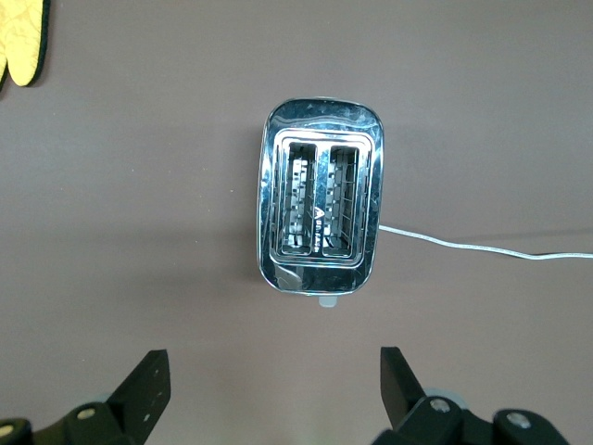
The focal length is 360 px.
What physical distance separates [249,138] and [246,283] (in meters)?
0.26

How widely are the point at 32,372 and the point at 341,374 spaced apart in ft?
1.88

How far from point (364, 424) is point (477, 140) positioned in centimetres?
56.6

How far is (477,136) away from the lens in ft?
2.04

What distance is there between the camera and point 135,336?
654 mm

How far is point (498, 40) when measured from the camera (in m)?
0.60

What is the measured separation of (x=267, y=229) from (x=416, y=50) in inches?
16.11

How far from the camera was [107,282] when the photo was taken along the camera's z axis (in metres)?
0.64

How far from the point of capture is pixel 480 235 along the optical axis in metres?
0.64

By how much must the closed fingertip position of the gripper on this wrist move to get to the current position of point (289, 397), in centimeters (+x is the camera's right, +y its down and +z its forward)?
(-0.6, 26.8, 51.2)

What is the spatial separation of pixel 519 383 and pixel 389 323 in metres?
0.28

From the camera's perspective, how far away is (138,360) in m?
0.66

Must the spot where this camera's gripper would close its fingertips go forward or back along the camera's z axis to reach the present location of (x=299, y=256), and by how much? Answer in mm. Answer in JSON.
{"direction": "forward", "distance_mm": 305}

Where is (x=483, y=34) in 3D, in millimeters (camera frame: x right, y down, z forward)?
(312, -320, 599)

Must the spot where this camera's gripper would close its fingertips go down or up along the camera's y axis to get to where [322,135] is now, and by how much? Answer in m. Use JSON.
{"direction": "up", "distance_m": 0.169}

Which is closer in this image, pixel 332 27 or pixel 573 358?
pixel 332 27

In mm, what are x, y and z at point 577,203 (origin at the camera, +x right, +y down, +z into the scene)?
(502, -37, 638)

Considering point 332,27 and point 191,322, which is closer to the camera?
point 332,27

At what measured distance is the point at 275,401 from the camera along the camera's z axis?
2.221 ft

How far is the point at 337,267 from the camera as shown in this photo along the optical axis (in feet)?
1.53

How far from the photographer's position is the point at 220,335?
2.159ft

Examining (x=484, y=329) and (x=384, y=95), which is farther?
(x=484, y=329)

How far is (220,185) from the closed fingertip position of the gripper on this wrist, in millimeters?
491

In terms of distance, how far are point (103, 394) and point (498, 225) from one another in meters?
0.79

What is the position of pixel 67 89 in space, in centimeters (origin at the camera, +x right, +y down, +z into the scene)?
(-38.8, -22.5, 59.5)
